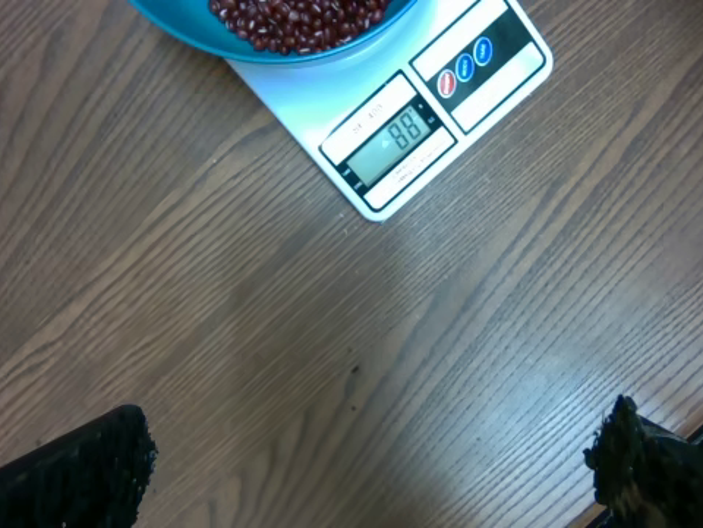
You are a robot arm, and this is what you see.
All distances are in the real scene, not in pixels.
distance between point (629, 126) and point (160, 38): 30.4 cm
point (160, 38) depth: 30.2 cm
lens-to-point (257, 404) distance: 32.8 cm
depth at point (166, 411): 33.0 cm
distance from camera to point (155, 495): 33.8 cm
